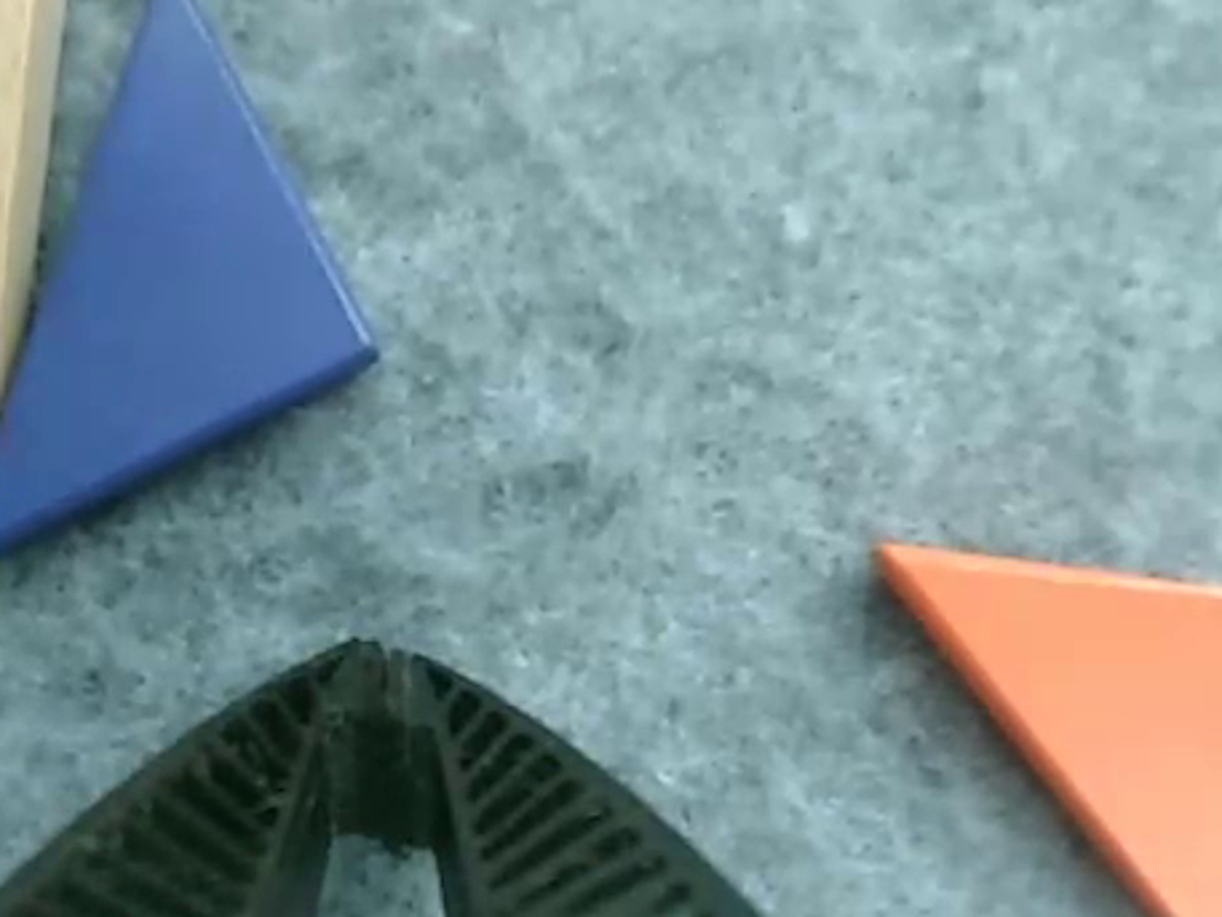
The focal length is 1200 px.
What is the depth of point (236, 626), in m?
0.129
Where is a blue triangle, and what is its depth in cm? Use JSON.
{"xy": [169, 290], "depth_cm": 12.3}
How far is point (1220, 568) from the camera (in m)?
0.131
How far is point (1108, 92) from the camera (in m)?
0.137
